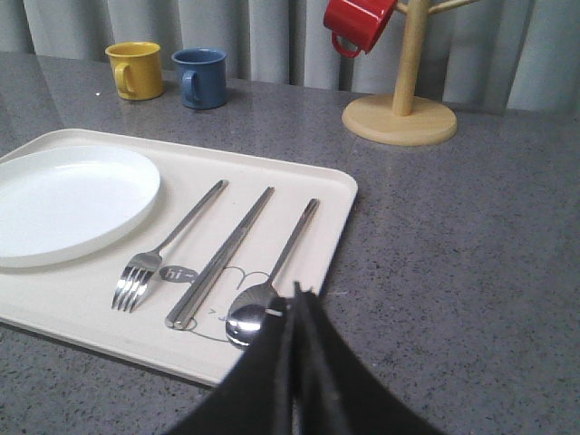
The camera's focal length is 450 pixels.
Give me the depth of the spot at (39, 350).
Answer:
0.292 meters from the camera.
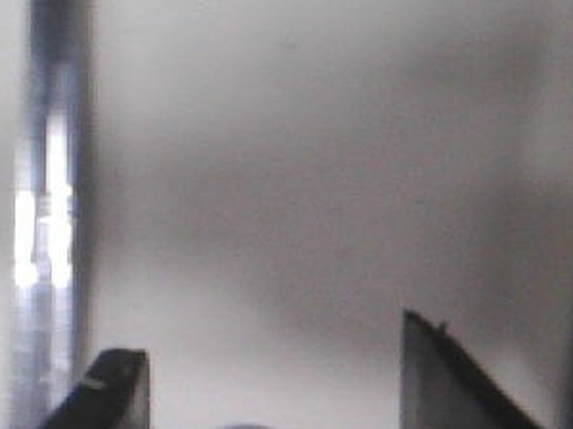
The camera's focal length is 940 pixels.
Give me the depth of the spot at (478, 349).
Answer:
0.166 meters from the camera.
